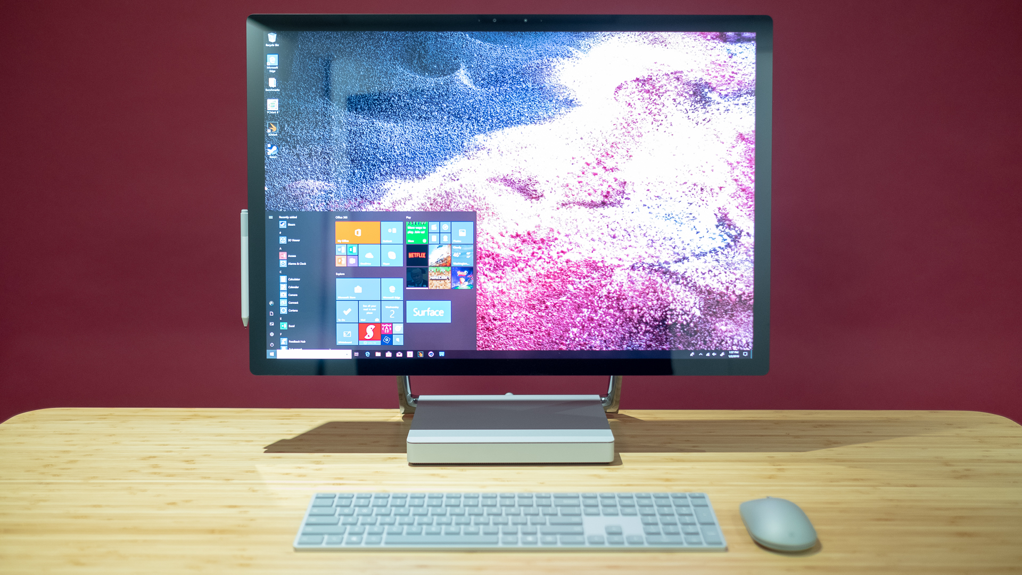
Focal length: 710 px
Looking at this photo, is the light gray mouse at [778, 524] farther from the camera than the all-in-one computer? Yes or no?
No
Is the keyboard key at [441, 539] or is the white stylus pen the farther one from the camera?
The white stylus pen
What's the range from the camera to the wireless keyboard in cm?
70.7 centimetres
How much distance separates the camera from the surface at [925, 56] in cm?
121.6 centimetres
